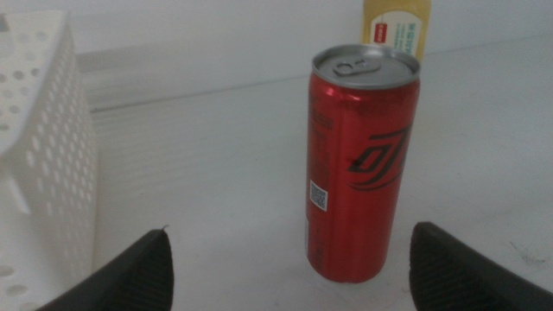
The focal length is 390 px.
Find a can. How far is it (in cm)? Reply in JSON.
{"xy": [361, 164], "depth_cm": 19.7}
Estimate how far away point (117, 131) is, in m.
0.453
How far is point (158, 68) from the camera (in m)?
0.504
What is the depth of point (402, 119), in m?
0.187
